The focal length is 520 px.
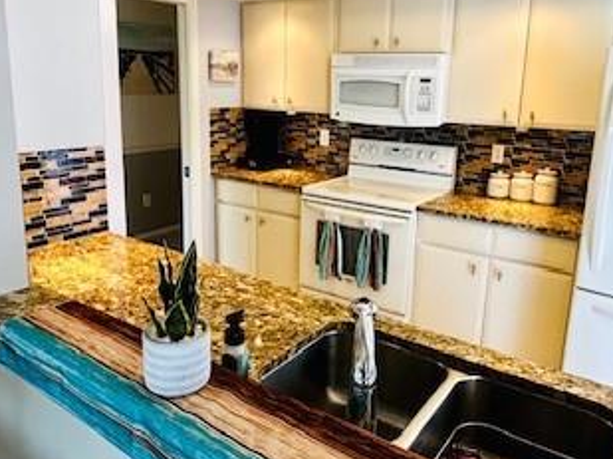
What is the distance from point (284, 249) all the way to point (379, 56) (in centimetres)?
142

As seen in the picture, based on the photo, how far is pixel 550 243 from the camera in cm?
256

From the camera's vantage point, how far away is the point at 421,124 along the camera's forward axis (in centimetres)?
296

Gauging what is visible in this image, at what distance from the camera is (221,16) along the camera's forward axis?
11.5ft

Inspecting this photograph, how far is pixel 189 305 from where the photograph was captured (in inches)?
39.3

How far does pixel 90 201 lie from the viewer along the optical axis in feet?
6.77

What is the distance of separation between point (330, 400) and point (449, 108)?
6.96 ft

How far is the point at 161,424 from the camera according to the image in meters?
0.94

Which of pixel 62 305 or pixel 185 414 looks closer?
pixel 185 414

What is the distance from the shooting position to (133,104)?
193 inches

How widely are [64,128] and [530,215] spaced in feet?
7.51

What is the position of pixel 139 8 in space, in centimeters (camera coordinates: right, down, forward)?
(-159, -212, 478)

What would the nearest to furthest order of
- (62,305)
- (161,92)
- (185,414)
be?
(185,414) < (62,305) < (161,92)

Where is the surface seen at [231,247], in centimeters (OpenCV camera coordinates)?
(-56, 11, 385)

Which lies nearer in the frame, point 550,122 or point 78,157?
point 78,157

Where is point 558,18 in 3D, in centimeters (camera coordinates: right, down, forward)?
(130, -110, 258)

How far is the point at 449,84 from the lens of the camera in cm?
298

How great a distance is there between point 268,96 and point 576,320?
95.4 inches

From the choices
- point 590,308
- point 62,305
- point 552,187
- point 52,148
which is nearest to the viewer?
point 62,305

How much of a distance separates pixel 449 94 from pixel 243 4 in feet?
5.47

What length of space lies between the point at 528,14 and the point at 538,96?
1.43 ft

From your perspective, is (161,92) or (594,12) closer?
(594,12)

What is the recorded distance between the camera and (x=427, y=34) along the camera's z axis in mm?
2949
